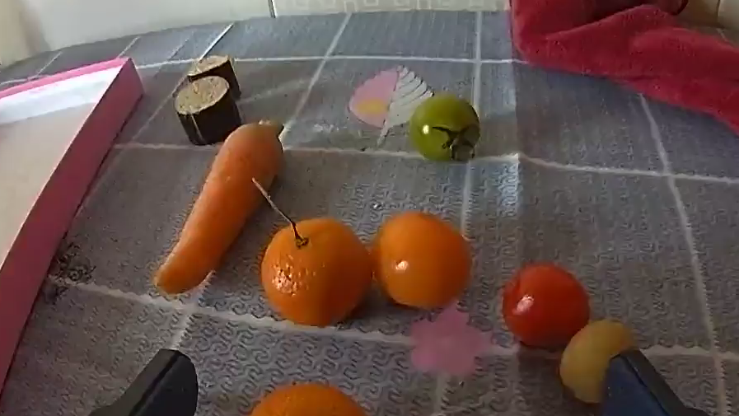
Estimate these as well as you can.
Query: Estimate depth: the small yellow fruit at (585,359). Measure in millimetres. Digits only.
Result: 144
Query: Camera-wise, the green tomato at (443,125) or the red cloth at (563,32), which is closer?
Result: green tomato
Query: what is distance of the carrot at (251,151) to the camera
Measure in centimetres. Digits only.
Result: 22.6
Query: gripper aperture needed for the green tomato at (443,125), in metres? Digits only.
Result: 0.033
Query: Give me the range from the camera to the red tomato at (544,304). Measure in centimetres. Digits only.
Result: 16.0
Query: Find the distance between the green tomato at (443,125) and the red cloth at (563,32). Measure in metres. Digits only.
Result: 0.115
